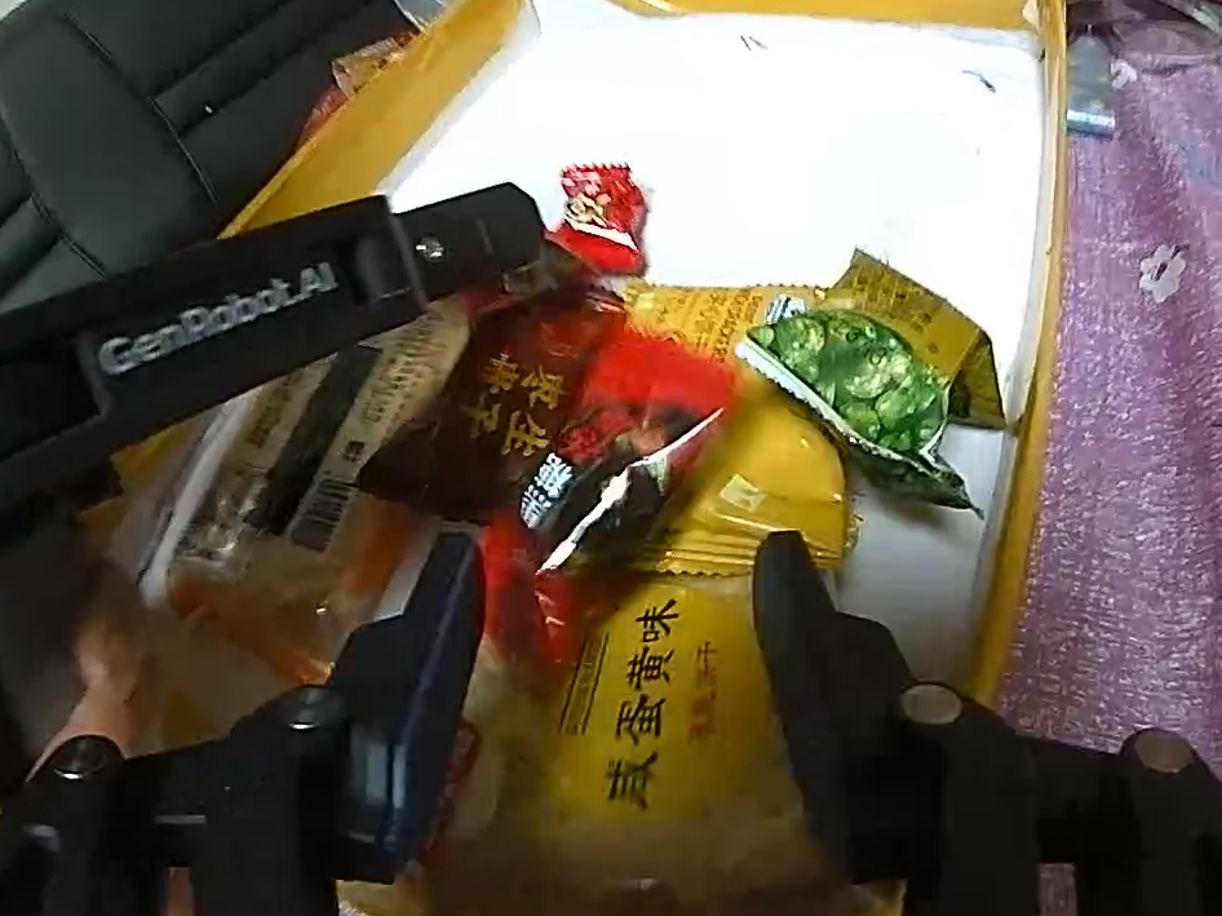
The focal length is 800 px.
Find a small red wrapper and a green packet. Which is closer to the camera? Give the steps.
Small red wrapper: at (605, 206), depth ≈ 22.8 cm
Green packet: at (884, 357), depth ≈ 14.3 cm
Depths: 14.3 < 22.8
Answer: green packet
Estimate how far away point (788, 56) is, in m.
0.288
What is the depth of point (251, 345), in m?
0.085
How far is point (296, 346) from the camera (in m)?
0.089
